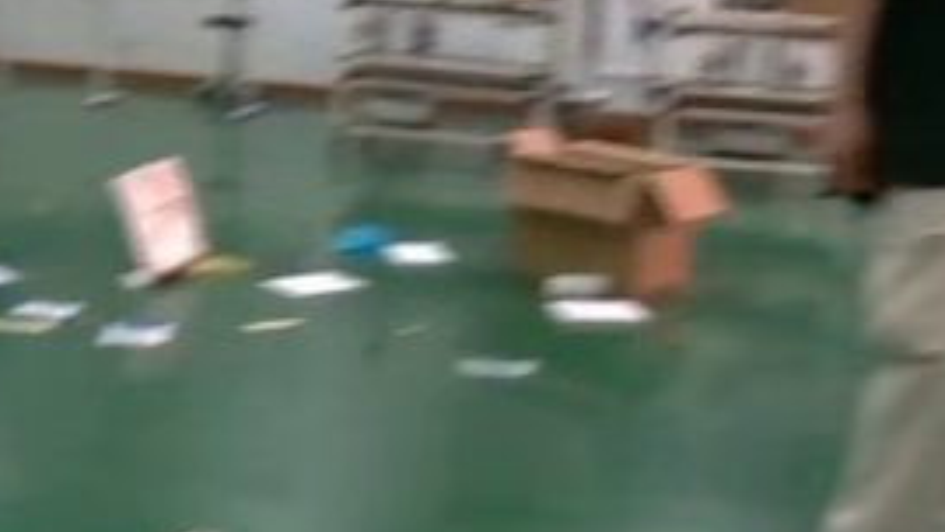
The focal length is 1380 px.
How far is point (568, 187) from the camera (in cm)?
439.0
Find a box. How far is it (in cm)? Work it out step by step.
Pixel: (600, 208)
Edge pixels: (510, 198), (695, 235)
Apparent size = √((695 - 510)² + (235 - 198)²) = 189 px
Physical size ≈ 61.2 cm
Distance = focal length × physical size / apparent size = 1380 × 61.2 / 189 = 446.9 cm
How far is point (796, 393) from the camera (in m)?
3.51
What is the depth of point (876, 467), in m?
2.20
